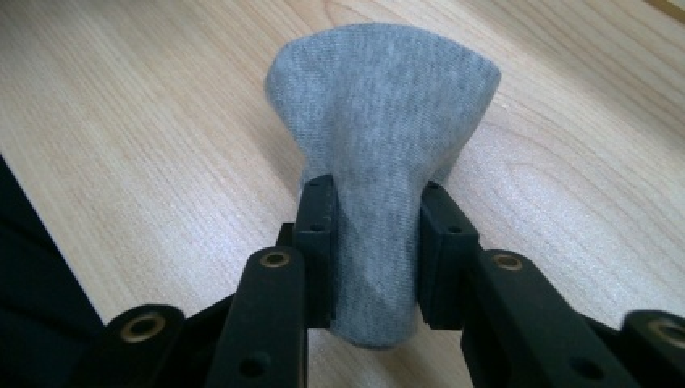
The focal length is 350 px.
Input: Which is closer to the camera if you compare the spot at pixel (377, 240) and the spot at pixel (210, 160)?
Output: spot at pixel (377, 240)
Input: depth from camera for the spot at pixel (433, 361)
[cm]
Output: 10.5
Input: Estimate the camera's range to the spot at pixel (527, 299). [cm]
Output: 5.7
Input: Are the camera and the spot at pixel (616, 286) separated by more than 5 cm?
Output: yep
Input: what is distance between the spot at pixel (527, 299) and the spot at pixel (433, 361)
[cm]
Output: 5.9
